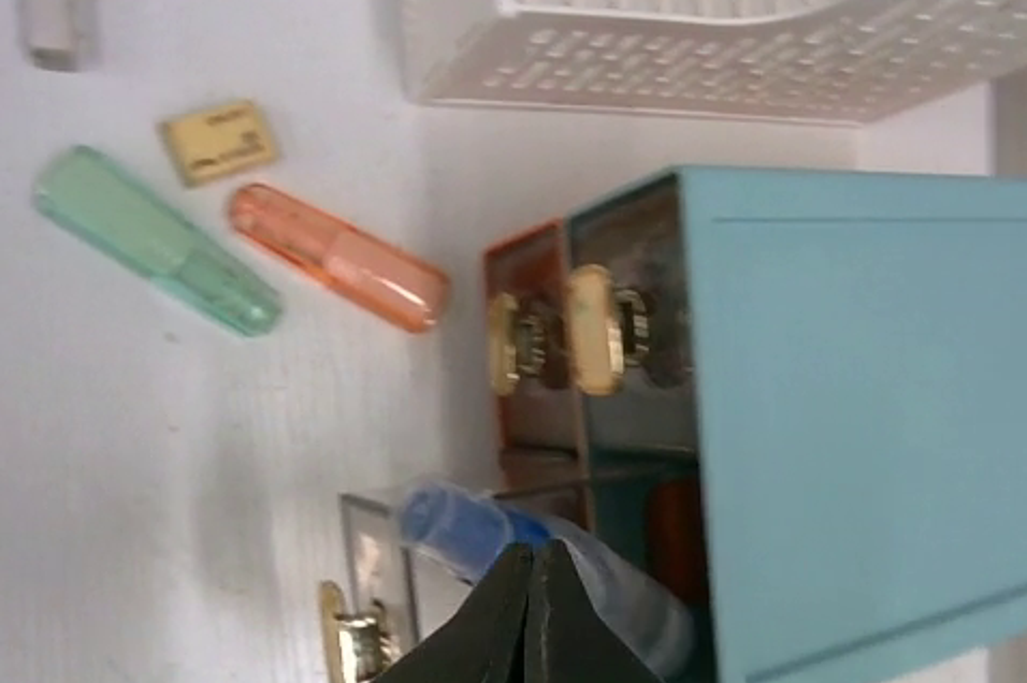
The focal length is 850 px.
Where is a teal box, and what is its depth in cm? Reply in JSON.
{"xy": [907, 407], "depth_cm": 27.5}
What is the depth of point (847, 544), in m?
0.27
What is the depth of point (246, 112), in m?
0.30
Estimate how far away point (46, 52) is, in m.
0.27
